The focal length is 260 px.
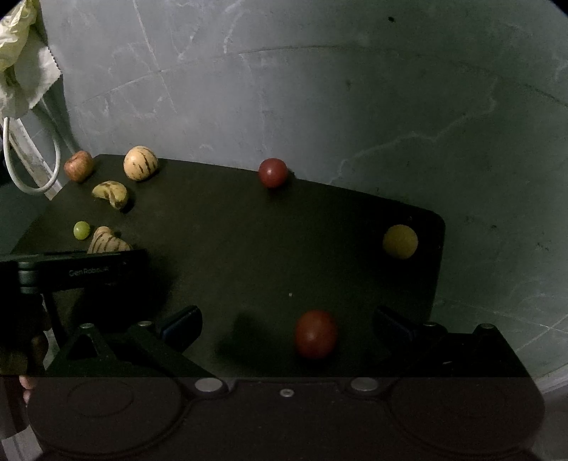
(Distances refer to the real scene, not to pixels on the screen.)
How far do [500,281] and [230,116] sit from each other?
38.1 centimetres

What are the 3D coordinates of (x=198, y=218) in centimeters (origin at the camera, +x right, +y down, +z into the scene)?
(-9.5, -3.0, 27.8)

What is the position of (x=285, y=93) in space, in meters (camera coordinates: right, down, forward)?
(-0.001, -0.141, 0.218)

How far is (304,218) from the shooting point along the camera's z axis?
0.828ft

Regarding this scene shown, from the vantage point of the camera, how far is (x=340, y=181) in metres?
0.272

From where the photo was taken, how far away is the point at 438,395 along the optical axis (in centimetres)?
4.6

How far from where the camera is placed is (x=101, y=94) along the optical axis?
1.062ft

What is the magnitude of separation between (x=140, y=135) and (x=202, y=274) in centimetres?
30.4

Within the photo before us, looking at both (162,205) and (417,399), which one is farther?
(162,205)

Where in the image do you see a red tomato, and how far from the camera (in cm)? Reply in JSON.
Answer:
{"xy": [315, 334], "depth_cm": 15.3}

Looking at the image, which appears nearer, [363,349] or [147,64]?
[363,349]

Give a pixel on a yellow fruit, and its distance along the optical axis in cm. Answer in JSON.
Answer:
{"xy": [400, 241], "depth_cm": 18.8}

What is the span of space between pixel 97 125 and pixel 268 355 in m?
0.556

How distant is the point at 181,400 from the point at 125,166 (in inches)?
15.04

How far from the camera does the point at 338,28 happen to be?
0.148 metres

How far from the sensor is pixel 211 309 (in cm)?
20.7

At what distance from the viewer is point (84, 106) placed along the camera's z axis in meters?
0.376

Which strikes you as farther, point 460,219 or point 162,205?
point 162,205

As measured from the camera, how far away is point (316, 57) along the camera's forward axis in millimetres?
176
